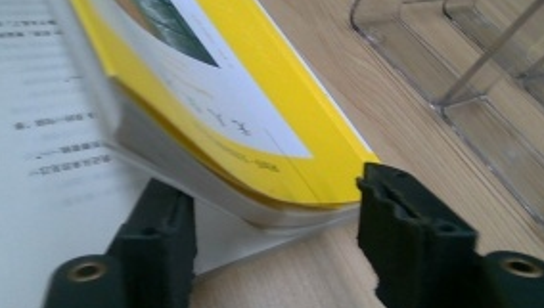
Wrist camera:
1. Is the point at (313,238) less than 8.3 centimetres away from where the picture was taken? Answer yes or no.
No
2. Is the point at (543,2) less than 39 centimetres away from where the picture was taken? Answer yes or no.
Yes
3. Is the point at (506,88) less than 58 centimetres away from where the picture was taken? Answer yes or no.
Yes
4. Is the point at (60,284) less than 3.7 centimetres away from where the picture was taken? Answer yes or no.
No
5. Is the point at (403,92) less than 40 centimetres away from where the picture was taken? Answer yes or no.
Yes
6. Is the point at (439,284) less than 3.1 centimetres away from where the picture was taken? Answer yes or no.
No
